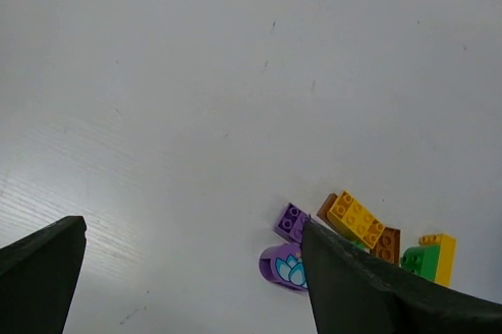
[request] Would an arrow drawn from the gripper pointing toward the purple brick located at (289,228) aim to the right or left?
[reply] Right
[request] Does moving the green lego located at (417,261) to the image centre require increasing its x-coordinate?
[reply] No
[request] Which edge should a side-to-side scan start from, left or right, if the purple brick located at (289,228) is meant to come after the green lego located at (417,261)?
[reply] Right
